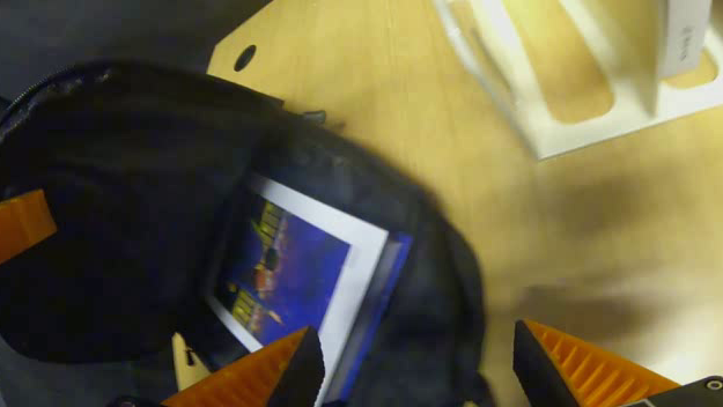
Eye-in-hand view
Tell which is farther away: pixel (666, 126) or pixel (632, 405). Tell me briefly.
Pixel (666, 126), I'd say.

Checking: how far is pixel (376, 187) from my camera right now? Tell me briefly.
Maybe 9.6 inches.

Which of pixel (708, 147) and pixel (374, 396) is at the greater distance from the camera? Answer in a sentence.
Pixel (374, 396) sits farther back.

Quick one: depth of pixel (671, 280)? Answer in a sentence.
That's 6.3 inches.

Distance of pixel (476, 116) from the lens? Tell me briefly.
About 10.2 inches from the camera.

